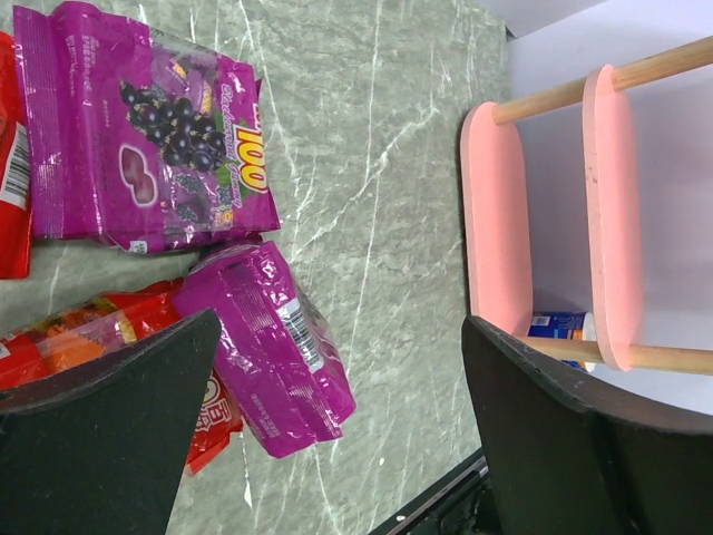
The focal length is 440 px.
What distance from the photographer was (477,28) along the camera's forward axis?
0.703 metres

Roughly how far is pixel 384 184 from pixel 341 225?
3.64 inches

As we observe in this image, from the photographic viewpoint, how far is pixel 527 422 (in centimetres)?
9.1

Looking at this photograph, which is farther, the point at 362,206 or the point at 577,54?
the point at 577,54

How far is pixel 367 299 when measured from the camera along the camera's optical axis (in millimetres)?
506

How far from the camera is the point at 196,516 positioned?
0.359m

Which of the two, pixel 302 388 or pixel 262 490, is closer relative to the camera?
pixel 302 388

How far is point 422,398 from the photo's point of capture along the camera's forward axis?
0.573 m

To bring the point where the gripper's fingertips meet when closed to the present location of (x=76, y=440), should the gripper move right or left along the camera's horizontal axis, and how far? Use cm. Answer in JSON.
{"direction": "left", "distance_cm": 4.3}

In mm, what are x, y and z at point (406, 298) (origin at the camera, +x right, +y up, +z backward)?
(65, -35, -555)

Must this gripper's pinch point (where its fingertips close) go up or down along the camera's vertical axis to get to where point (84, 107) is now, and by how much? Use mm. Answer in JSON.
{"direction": "up", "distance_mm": 109}

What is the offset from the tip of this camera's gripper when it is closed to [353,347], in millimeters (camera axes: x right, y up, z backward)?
(4, -68, -340)

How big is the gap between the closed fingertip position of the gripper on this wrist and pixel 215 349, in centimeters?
4.3

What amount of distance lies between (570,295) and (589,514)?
2.615ft

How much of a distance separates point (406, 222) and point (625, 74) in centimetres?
33.1

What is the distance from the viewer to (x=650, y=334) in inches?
28.34

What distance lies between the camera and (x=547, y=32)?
2.525 feet

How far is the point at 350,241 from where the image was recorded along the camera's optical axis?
0.491 meters

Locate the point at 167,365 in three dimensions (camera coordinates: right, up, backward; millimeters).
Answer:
(-48, -24, -111)

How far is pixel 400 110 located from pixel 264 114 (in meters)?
0.211

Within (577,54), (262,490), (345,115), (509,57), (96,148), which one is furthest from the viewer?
(509,57)

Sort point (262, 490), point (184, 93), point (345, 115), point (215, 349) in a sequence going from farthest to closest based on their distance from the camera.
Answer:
point (345, 115)
point (262, 490)
point (184, 93)
point (215, 349)

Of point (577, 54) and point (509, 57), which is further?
point (509, 57)

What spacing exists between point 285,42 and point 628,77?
42.5 centimetres

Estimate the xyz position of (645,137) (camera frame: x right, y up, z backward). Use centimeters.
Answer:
(46.1, 21.0, -68.4)

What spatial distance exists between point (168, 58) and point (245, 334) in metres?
0.197

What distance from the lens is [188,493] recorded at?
14.00 inches
